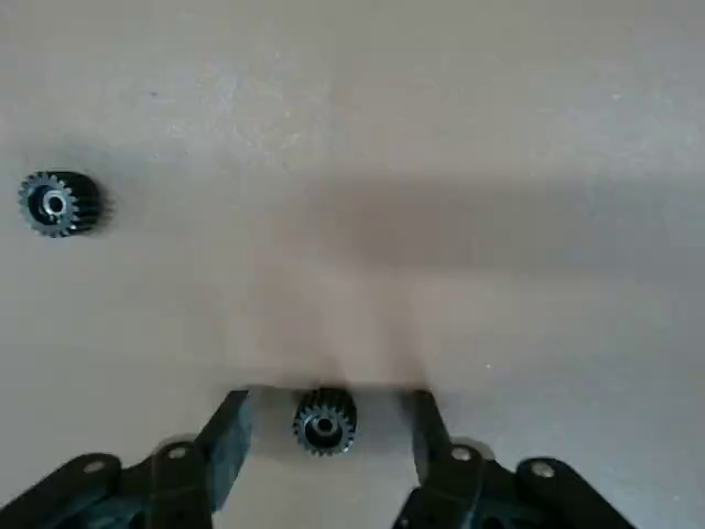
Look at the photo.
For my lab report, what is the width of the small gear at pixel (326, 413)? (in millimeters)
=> Close to 21mm.
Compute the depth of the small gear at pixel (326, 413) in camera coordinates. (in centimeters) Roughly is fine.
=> It's roughly 14cm from the lens.
